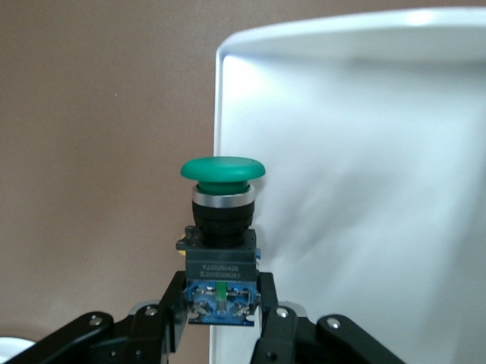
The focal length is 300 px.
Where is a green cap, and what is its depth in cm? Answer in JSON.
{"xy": [218, 174], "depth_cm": 12.9}
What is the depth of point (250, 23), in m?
0.22
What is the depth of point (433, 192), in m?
0.18
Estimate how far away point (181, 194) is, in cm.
25.7
